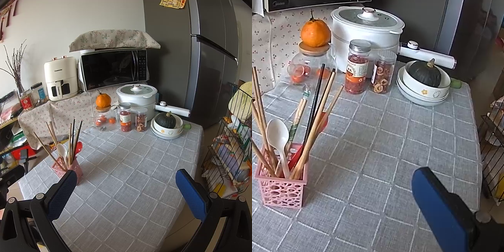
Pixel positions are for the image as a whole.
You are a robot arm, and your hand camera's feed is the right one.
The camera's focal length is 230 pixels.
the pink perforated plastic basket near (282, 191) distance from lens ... 321mm
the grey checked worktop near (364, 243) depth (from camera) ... 353mm
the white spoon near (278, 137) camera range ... 326mm
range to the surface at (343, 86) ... 655mm
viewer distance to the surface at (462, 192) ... 475mm
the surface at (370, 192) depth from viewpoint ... 430mm
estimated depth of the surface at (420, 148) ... 548mm
